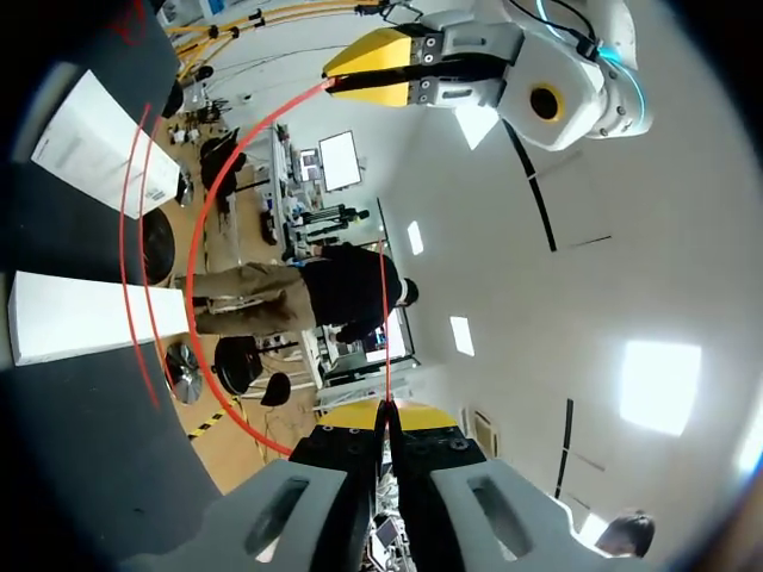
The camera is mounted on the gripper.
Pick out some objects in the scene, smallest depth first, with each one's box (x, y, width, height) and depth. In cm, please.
black office chair: [212, 336, 51, 60], 117.7 cm
white monitor screen: [320, 131, 41, 60], 220.4 cm

